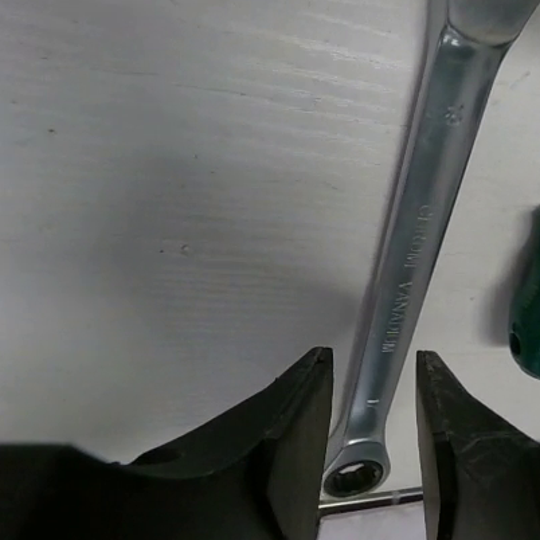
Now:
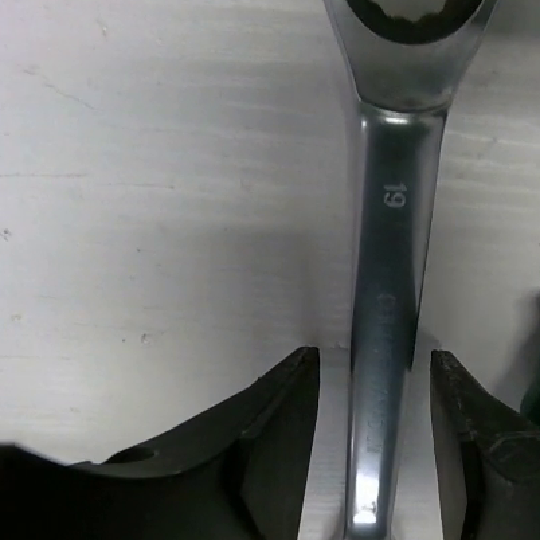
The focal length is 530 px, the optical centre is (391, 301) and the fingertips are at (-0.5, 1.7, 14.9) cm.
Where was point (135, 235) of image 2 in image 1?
[192, 141]
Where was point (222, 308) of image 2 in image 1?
[266, 218]
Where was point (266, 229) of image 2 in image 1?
[322, 139]
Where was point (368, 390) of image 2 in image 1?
[392, 295]
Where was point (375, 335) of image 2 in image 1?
[409, 242]
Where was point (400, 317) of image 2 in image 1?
[433, 226]
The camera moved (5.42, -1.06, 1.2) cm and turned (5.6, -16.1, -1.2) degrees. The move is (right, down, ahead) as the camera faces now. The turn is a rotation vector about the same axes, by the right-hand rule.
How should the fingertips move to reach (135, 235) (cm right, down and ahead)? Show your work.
In image 1: (192, 141)
Lens distortion: small
Without the rotation = (192, 141) rotated by (-5.6, 16.1, 1.2) degrees = (355, 202)
Disparity in x = 355 - 135 = 220 px
Pixels from centre = 355 - 391 = -36 px
Depth = (focal length · move right - pixels from centre · move ahead) / disparity = (530 · 5.42 - (-36) · 1.2) / 220 = (2872.6 - (-43.2)) / 220 = 2915.8 / 220 = 13.3 cm
Right of the camera = (x - centre x) · depth / focal length = (135 - 391) · 13.3 / 530 = -6.4 cm
Down from the camera = (y - centre y) · depth / focal length = (235 - 301) · 13.3 / 530 = -1.7 cm
From the fingertips = (right, down, depth) - fingertips = (-6.4, -1.7, 13.3) - (-0.5, 1.7, 14.9) = (-5.9, -3.4, -1.6) cm
Between the fingers? no
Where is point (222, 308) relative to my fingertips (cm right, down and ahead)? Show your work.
In image 1: (266, 218)
Lens distortion: small
Without the rotation = (266, 218) rotated by (-5.6, 16.1, 1.2) degrees = (419, 271)
Disparity in x = 419 - 222 = 197 px
Pixels from centre = 419 - 391 = 28 px
Depth = (focal length · move right - pixels from centre · move ahead) / disparity = (530 · 5.42 - 28 · 1.2) / 197 = (2872.6 - 33.6) / 197 = 2839 / 197 = 14.4 cm
Right of the camera = (x - centre x) · depth / focal length = (222 - 391) · 14.4 / 530 = -4.6 cm
Down from the camera = (y - centre y) · depth / focal length = (308 - 301) · 14.4 / 530 = 0.2 cm
From the fingertips = (right, down, depth) - fingertips = (-4.6, 0.2, 14.4) - (-0.5, 1.7, 14.9) = (-4.1, -1.5, -0.5) cm
Between the fingers? maybe
